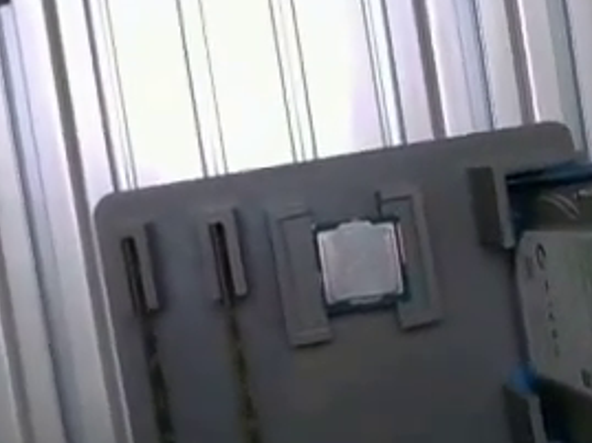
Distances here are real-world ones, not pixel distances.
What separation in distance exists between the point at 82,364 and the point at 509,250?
0.620 feet

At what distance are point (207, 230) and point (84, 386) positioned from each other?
92 millimetres

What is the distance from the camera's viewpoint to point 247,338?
36.6 centimetres

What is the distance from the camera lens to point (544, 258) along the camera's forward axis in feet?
1.060

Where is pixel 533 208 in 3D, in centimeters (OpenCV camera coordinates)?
(8.9, -0.5, 32.6)

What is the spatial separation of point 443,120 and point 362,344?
0.335ft

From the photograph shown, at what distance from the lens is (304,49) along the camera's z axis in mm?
375

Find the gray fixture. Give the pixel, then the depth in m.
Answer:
(434,424), 0.369 m

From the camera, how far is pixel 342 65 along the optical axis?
1.231ft

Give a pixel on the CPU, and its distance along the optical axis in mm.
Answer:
(357, 267), 357 mm

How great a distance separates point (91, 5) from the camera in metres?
0.377

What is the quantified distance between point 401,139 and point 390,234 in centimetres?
4.5

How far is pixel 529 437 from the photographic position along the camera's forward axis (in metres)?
0.343

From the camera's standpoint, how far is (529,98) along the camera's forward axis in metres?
0.379

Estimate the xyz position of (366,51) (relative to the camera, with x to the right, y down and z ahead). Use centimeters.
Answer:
(3.0, -7.2, 37.5)

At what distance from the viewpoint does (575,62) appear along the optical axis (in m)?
0.379
